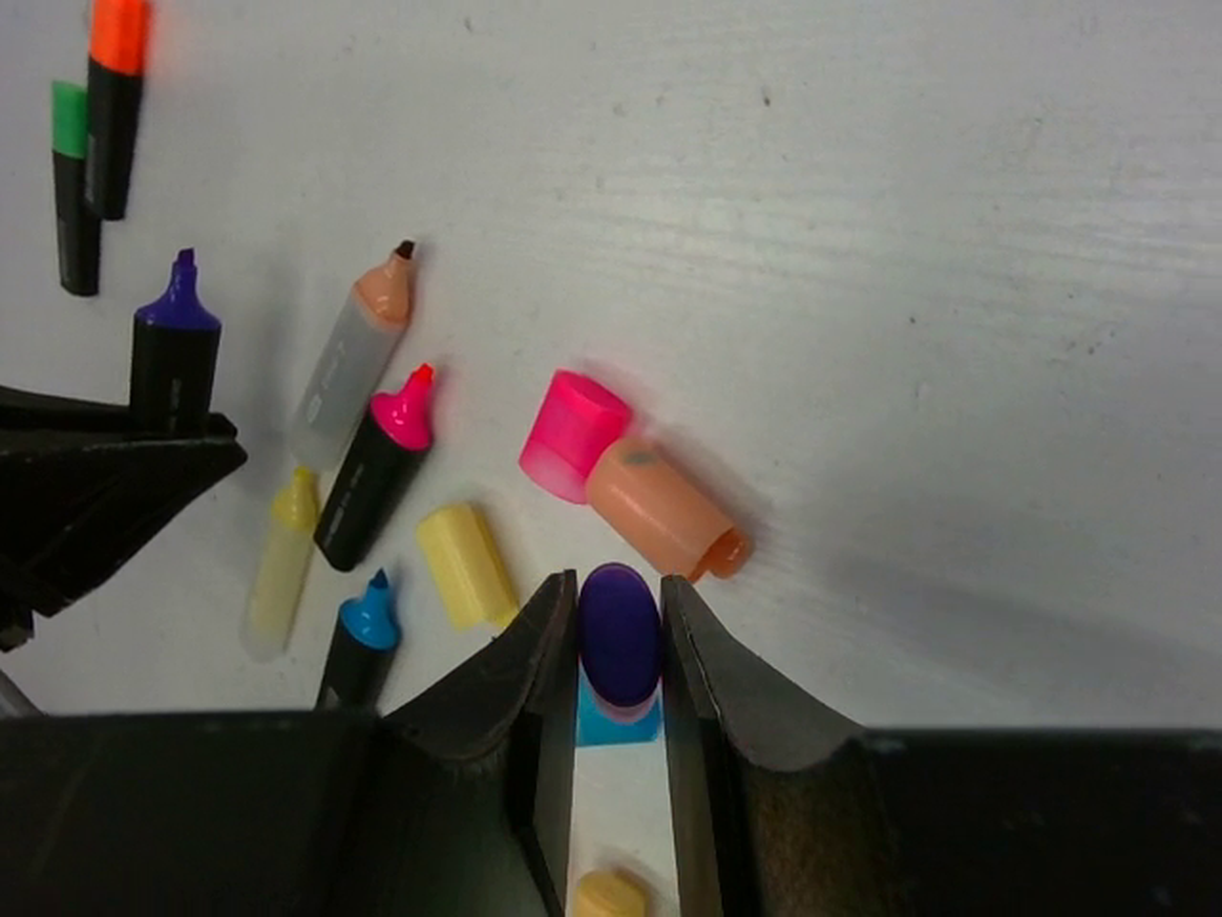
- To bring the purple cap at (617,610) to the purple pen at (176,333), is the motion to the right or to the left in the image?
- left
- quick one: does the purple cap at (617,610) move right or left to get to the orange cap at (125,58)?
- left
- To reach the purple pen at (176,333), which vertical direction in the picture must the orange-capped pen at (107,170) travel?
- down
